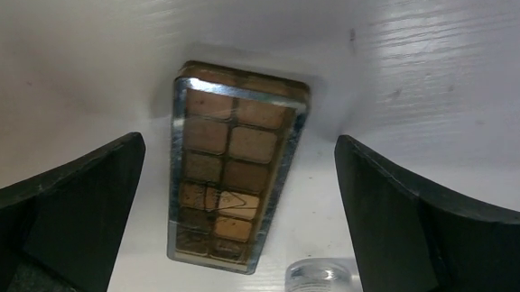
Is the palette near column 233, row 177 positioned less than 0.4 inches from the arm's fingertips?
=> no
